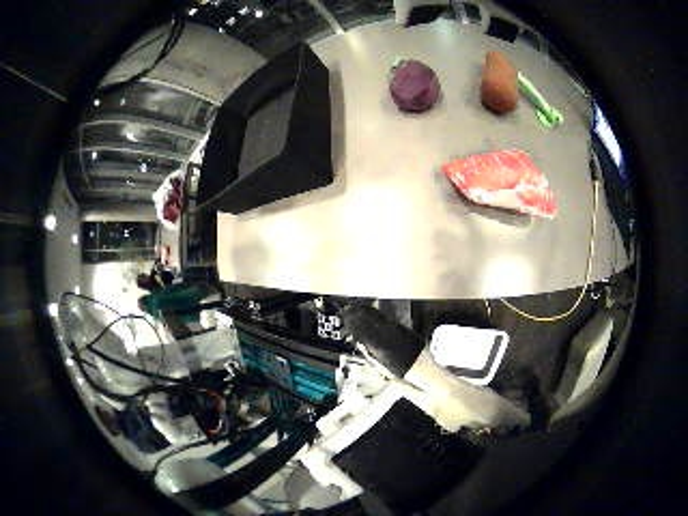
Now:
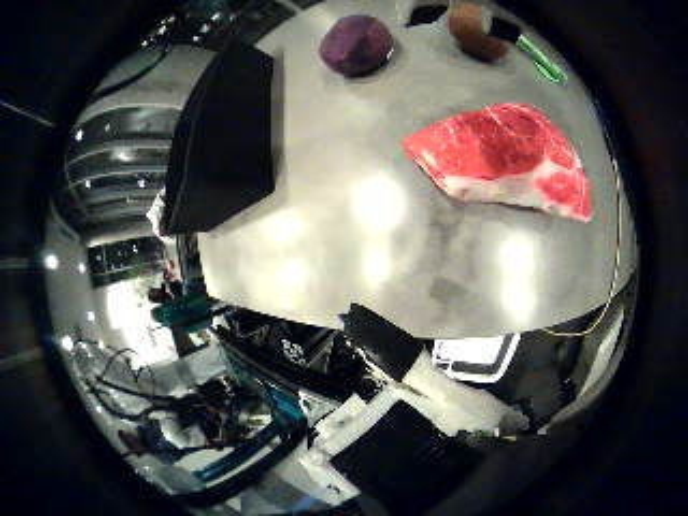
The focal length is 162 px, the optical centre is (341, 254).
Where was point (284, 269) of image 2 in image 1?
[333, 247]
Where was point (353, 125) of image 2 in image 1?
[406, 147]
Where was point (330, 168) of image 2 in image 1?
[386, 173]
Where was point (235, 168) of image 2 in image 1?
[312, 156]
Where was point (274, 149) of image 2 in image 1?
[333, 149]
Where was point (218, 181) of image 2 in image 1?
[302, 161]
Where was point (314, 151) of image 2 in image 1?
[374, 159]
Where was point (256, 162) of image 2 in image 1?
[324, 156]
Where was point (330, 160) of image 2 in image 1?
[386, 167]
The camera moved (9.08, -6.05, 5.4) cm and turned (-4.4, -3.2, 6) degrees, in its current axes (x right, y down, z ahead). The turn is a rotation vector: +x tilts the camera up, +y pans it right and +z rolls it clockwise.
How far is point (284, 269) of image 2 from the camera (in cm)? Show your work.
In image 1: (333, 247)
Lens distortion: small
Corrected for the turn = (333, 247) rotated by (4.4, 3.2, -6) degrees = (341, 235)
Shift in x = 341 - 284 = 57 px
Pixels from centre = 341 - 341 = 0 px
Depth = (focal length · move right - pixels from centre · move ahead) / shift = (162 · 9.08 - 0 · 5.4) / 57 = (1470.96 - 0) / 57 = 1470.96 / 57 = 25.8 cm
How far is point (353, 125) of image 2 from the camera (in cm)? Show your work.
In image 1: (406, 147)
Lens distortion: too large to triangulate
Estimated depth ≈ 16.4 cm
